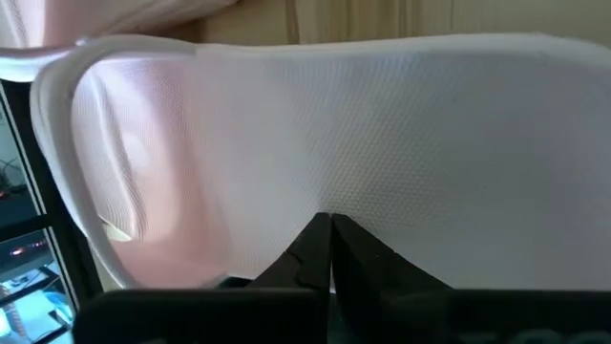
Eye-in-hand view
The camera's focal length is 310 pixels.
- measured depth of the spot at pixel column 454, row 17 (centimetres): 9.0
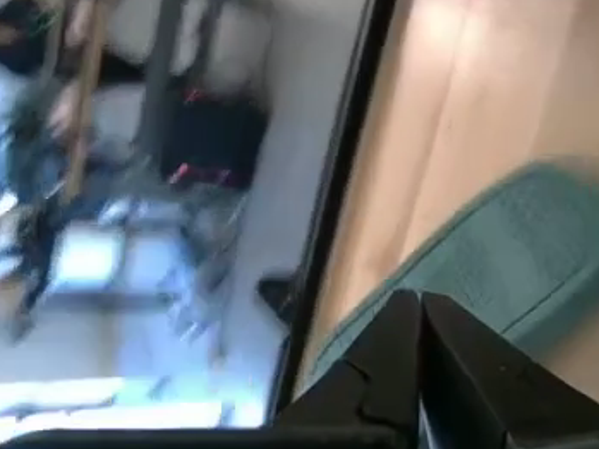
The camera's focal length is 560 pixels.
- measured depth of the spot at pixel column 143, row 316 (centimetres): 370.8
